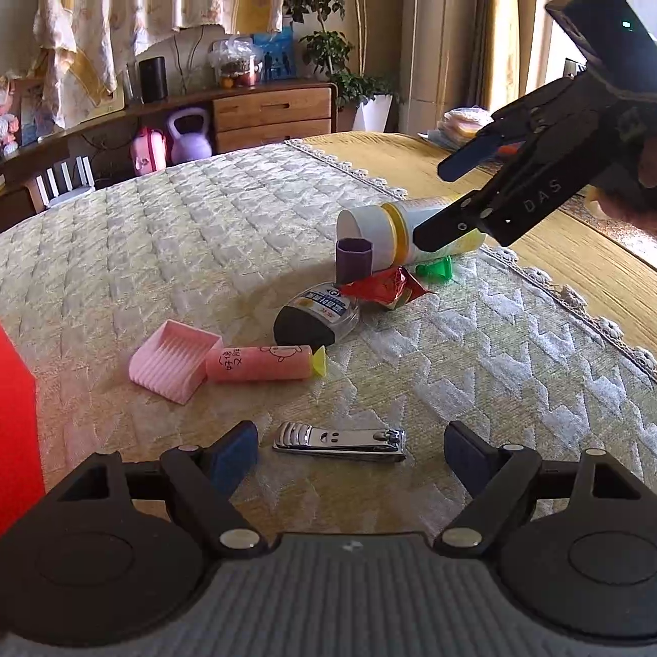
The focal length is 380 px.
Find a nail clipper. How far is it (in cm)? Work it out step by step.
Position in the image: (339, 442)
Edges: (275, 437), (405, 446)
Apparent span = √((405 - 275)² + (446 - 437)²) = 130 px
Real span ≈ 5.6 cm
Distance from the camera = focal length · real span / apparent span = 380 · 5.6 / 130 = 16.4 cm
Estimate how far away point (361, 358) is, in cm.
20.1
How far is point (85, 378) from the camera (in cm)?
18.1
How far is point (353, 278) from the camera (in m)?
0.22
